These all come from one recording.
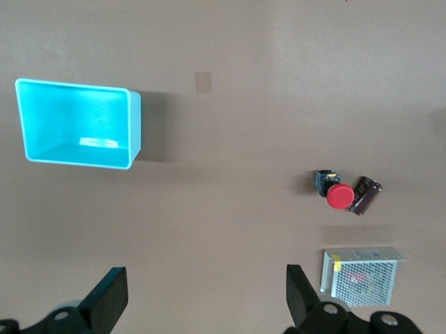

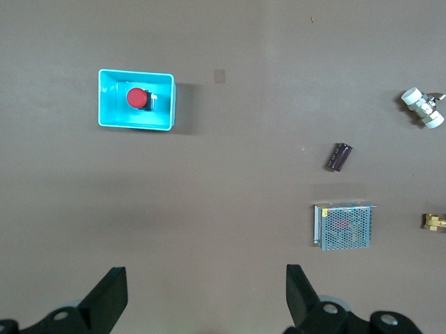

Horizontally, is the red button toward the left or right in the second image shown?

Left.

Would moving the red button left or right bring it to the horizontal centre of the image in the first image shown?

Left.

